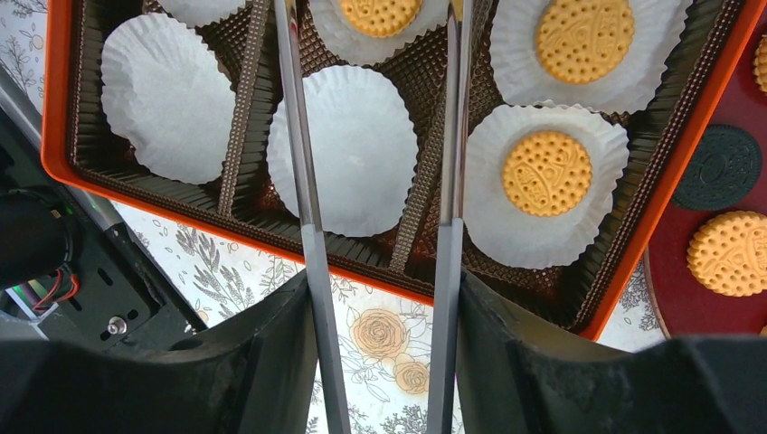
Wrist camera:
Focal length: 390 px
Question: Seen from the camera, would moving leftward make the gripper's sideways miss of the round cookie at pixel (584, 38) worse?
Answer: Yes.

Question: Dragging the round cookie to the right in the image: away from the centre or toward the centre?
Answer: Away from the centre.

